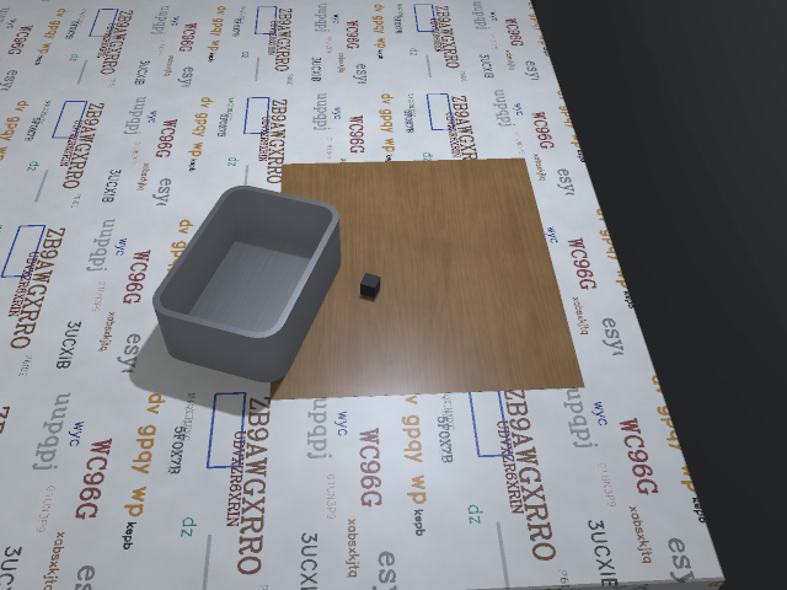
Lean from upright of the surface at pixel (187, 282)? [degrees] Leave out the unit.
0
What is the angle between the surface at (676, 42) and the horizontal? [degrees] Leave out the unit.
90
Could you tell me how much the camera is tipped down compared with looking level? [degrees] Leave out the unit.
48
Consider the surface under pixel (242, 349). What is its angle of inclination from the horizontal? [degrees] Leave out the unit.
90
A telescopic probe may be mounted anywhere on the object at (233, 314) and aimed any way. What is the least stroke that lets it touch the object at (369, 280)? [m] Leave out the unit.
0.035
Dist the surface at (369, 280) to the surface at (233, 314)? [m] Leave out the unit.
0.149
